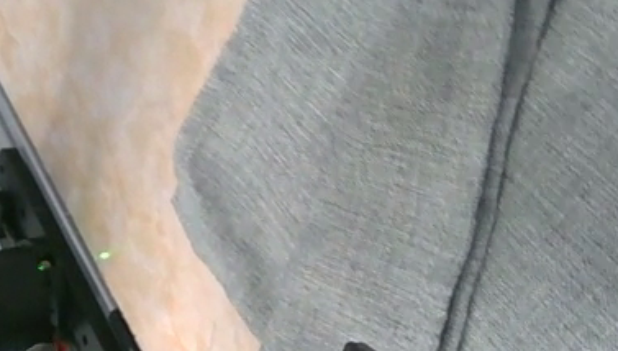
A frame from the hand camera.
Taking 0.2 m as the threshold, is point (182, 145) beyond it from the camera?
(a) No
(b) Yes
(b)

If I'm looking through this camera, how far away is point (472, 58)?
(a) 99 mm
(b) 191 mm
(b)

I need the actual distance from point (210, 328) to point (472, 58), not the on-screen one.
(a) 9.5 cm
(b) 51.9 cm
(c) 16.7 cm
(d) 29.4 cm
(c)

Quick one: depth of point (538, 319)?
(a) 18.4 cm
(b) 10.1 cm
(a)

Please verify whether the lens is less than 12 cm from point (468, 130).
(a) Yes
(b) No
(b)

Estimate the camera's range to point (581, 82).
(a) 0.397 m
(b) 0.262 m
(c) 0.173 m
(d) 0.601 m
(c)

